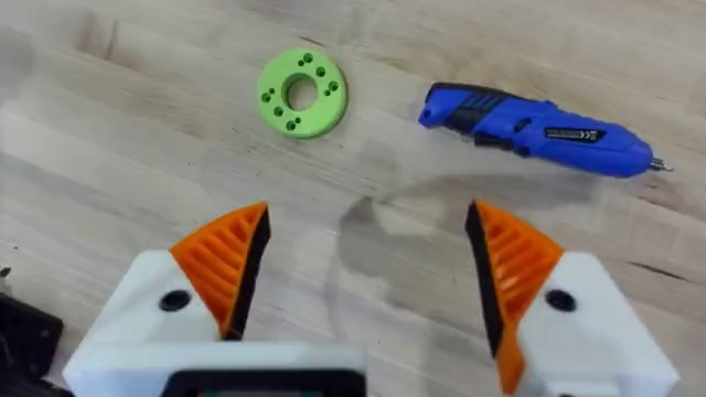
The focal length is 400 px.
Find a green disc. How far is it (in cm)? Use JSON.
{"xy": [298, 64], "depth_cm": 40.0}
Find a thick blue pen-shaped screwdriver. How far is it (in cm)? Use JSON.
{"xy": [519, 125], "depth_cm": 35.2}
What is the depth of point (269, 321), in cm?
42.3
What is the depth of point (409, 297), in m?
0.407
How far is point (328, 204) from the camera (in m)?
0.416
